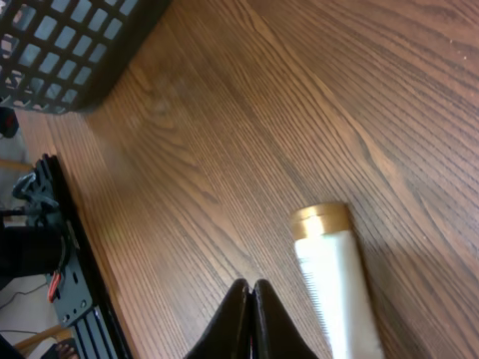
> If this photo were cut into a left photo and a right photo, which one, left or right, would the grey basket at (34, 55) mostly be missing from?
Right
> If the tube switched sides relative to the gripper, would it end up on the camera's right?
No
